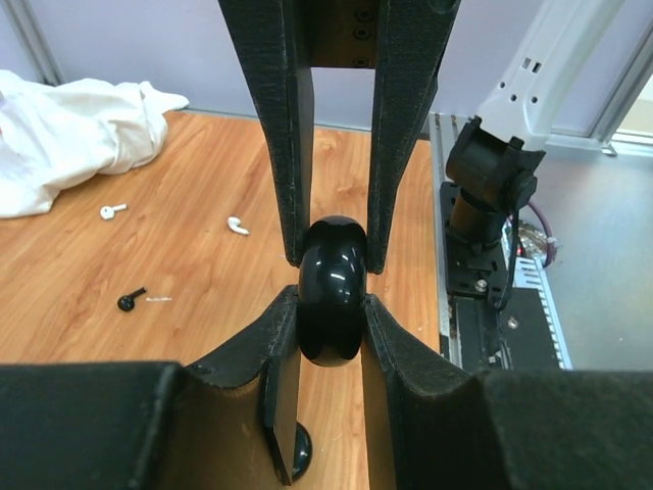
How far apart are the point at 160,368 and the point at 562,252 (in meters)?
0.552

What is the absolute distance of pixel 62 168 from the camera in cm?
48.7

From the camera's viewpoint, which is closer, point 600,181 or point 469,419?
point 469,419

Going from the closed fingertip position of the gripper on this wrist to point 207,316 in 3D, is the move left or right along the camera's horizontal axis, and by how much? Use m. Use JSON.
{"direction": "left", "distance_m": 0.127}

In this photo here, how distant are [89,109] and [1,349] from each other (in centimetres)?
31.0

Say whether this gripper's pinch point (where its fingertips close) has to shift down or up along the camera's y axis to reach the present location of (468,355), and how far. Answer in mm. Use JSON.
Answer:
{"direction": "down", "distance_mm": 87}

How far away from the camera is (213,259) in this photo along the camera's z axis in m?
0.458

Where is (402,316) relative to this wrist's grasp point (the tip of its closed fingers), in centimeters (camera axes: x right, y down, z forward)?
(7.4, 5.3, 27.0)

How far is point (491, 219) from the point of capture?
0.449 m

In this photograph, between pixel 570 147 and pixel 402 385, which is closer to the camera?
pixel 402 385

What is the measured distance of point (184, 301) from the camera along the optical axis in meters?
0.417

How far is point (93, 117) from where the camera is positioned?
0.515 m

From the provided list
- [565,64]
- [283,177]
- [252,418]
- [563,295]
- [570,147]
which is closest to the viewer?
[252,418]

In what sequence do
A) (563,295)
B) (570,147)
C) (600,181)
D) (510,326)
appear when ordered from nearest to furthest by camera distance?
(510,326) < (563,295) < (600,181) < (570,147)

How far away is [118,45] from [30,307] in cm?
53.2

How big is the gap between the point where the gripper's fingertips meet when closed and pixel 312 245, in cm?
3.3

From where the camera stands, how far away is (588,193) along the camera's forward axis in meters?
0.585

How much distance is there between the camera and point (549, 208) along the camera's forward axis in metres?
0.556

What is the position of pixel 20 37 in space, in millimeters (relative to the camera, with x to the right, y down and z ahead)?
(-552, -374, 699)

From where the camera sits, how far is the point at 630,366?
0.391m

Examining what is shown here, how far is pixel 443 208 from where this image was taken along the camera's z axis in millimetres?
534

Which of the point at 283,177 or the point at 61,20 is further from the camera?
the point at 61,20

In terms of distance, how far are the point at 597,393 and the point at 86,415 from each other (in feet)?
0.136

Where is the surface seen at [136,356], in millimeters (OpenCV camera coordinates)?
(-185, 102, 372)

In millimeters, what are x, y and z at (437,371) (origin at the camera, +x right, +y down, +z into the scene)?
(20, 23, 75)

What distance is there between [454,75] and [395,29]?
0.654 m

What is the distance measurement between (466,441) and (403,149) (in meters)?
0.085
